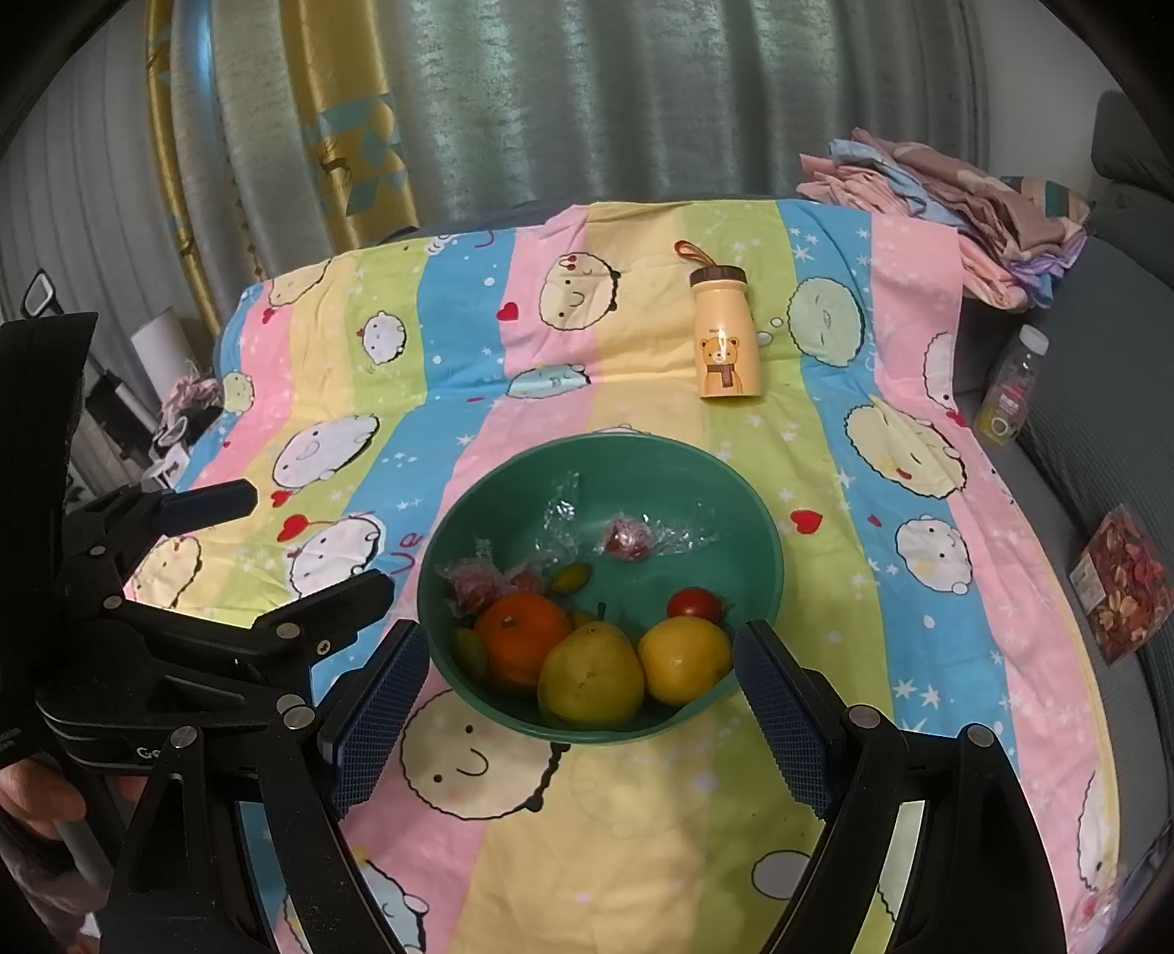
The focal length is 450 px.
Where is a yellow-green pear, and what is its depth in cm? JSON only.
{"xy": [591, 674], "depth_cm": 20.1}
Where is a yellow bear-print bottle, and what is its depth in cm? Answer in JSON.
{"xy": [726, 338], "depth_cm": 41.6}
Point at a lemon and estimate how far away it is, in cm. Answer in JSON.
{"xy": [684, 658], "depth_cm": 21.8}
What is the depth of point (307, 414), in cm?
59.4
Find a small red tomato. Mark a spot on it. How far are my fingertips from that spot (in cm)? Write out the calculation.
Where the fingertips would meet: at (586, 626), depth ≈ 12.9 cm
Small red tomato: at (694, 602), depth ≈ 27.0 cm
Forward = object depth - fingertip depth = 27.0 - 12.9 = 14.1 cm
Right of the fingertips ≈ 6.8 cm
Down from the fingertips ≈ 2.6 cm
Total distance = sqrt(forward^2 + right^2 + down^2) = sqrt(14.1^2 + 6.8^2 + 2.6^2) = 15.9 cm
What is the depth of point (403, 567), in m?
0.359
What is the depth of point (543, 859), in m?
0.188
